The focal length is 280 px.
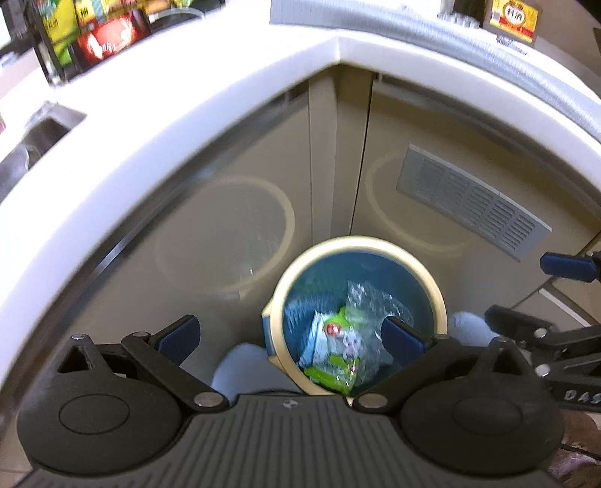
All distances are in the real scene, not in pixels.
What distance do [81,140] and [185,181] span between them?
9.4 cm

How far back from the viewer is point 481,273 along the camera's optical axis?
38.7 cm

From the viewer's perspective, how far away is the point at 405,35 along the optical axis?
0.20 meters

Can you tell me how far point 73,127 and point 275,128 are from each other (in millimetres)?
200

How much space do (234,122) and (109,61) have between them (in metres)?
0.36

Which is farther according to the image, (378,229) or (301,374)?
(378,229)

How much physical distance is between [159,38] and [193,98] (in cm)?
35.8

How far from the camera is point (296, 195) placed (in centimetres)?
37.4

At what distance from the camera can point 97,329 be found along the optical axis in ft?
0.58

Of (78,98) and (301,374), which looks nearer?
(78,98)

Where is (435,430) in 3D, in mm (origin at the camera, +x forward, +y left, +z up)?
(45, -30, -38)

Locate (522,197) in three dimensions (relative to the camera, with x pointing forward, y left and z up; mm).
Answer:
(255, -279, 65)

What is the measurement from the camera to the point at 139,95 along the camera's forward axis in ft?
0.59

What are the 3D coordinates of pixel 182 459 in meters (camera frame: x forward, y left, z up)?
(0.039, 0.021, -0.039)

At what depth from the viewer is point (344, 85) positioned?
30.7 centimetres

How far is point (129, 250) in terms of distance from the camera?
180 mm

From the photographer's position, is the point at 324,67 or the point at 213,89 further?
the point at 324,67

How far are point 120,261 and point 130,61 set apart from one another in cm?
30.3

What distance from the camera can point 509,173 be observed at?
0.25m

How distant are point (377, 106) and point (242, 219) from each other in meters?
0.22

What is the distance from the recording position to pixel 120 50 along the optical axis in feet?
1.08

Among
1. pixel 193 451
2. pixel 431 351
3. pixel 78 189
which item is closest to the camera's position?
pixel 193 451

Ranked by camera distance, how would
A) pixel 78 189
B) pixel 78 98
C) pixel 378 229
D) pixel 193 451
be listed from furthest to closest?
pixel 378 229 → pixel 78 98 → pixel 78 189 → pixel 193 451
